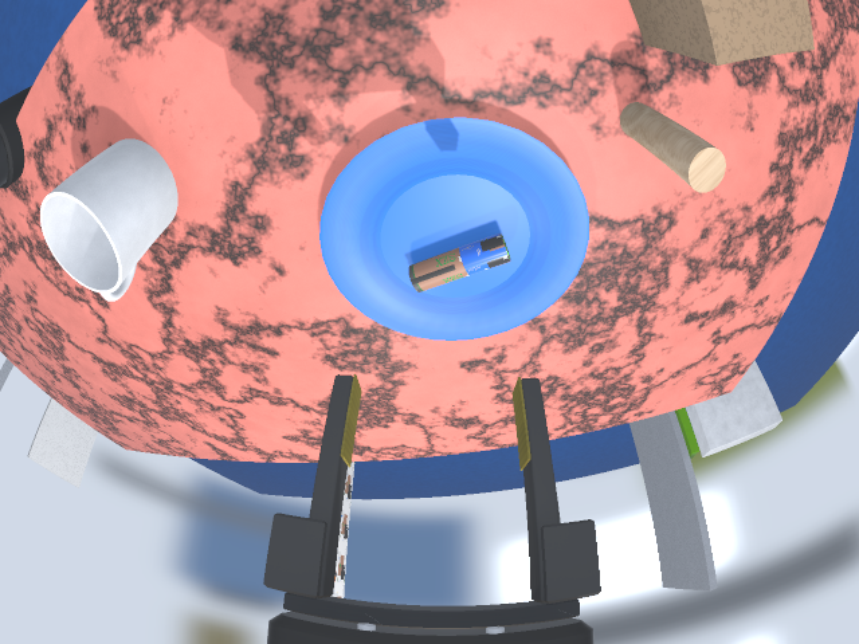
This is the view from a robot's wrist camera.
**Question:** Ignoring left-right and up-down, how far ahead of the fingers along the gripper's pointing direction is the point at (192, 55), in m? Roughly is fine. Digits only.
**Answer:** 0.13

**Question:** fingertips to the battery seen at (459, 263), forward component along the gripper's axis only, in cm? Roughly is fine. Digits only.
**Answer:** 11

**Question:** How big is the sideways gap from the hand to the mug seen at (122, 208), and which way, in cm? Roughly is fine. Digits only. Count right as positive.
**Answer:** -19

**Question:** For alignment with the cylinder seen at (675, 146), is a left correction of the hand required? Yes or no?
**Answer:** No

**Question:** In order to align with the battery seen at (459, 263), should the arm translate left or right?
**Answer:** right

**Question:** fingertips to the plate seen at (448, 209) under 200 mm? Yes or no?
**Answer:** Yes

